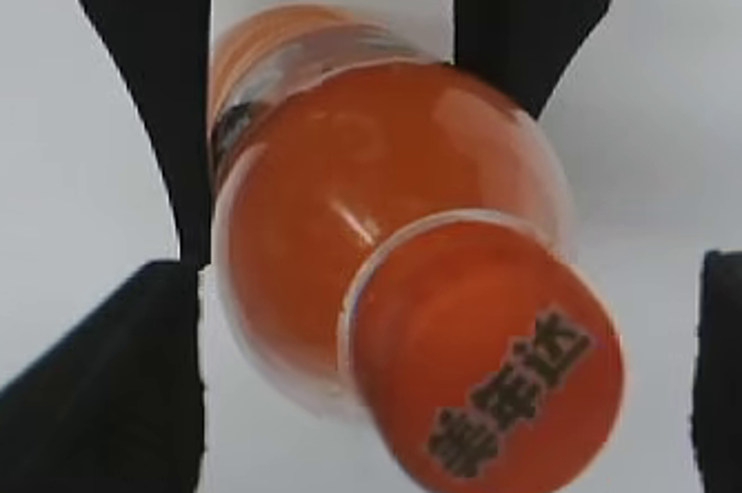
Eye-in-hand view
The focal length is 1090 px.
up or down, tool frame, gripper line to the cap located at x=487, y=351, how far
Down: 0.1in.
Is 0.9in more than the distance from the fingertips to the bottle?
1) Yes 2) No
1) Yes
